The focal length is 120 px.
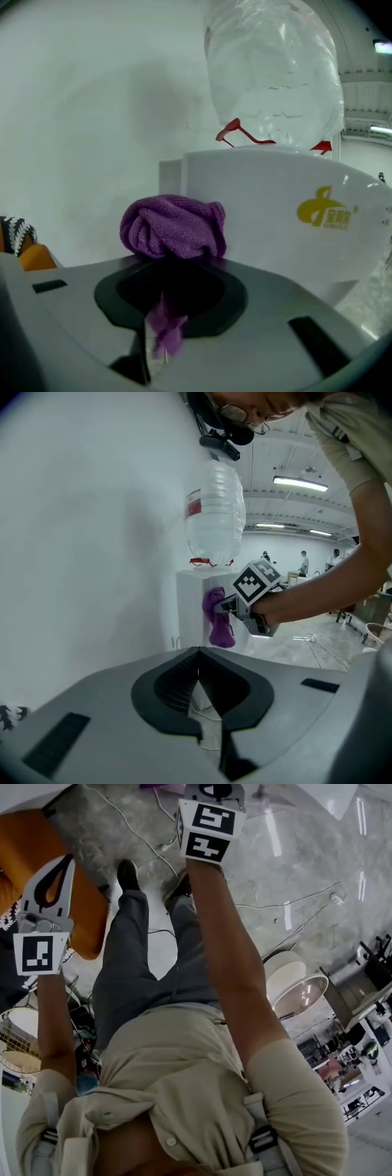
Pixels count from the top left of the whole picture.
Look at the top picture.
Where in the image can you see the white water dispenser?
(291,223)

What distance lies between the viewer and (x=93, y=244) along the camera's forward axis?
0.320m

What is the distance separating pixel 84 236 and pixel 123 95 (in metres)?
0.508

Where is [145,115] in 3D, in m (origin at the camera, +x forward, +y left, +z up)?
(0.290, 0.146, 0.251)

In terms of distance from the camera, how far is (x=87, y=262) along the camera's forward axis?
1.062ft

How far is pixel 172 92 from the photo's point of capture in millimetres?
299

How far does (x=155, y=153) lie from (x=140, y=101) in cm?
17.8

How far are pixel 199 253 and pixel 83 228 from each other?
0.450m

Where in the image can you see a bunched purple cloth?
(174, 225)

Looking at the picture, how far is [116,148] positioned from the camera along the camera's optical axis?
0.280 metres

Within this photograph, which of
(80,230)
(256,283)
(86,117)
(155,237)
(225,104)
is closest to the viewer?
(256,283)

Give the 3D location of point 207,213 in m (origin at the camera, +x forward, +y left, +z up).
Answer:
(0.105, -0.011, -0.016)

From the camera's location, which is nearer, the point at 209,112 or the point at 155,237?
the point at 155,237

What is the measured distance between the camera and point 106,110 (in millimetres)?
235

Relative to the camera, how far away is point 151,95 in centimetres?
28.0

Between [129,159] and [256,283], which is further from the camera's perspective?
[129,159]

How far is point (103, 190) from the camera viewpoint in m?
0.294

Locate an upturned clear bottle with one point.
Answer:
[271, 69]

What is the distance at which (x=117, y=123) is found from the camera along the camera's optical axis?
0.261m

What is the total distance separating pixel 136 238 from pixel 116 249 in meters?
0.412
